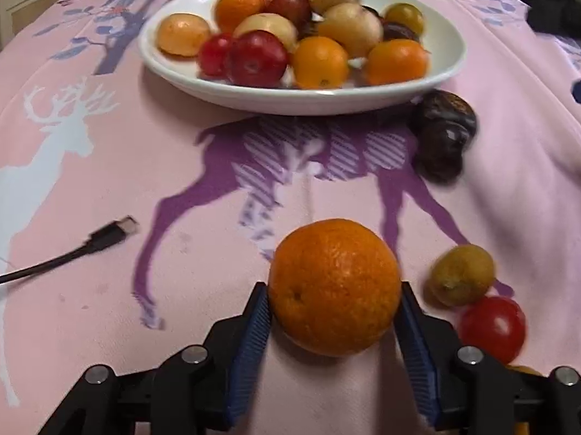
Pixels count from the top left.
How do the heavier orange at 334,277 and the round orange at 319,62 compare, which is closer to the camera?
Between the round orange at 319,62 and the heavier orange at 334,277, the nearer to the camera turns out to be the heavier orange.
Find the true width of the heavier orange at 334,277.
The heavier orange at 334,277 measures 4.2 cm across.
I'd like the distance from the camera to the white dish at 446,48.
The white dish at 446,48 sits 23.5 cm from the camera.
